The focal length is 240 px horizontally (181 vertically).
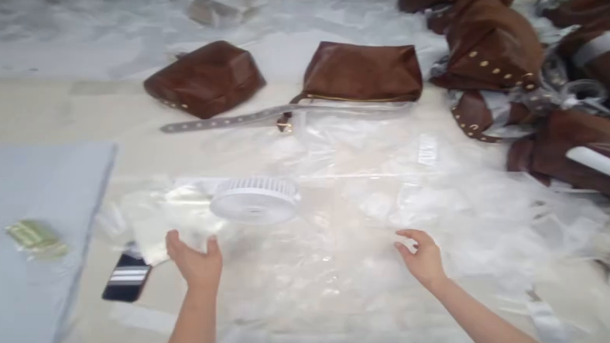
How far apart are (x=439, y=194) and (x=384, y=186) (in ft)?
0.465

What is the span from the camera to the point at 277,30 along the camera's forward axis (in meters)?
0.921

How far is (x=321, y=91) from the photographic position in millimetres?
726

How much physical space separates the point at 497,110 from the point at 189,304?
88.9 centimetres

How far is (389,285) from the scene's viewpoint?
19.49 inches

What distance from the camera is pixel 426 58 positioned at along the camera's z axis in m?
0.790

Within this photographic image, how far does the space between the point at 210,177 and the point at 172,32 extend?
75.1 centimetres

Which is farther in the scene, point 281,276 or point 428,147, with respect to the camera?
point 428,147

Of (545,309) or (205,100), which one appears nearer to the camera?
(545,309)

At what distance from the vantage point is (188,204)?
62.1cm

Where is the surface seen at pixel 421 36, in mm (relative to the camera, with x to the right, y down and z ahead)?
(411, -625, 864)

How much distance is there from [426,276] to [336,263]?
20.5 centimetres

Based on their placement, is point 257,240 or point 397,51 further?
point 397,51

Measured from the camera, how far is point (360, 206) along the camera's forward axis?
0.605 metres

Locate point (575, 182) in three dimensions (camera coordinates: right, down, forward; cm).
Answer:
(62.1, 3.2, 49.0)

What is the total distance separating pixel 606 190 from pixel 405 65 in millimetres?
635

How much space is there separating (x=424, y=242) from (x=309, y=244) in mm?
260

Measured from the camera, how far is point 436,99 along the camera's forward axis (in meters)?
0.715

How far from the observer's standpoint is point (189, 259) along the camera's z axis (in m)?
0.434

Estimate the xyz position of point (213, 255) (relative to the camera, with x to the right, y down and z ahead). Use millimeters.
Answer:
(-164, 206, 456)

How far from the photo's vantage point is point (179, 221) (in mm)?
610
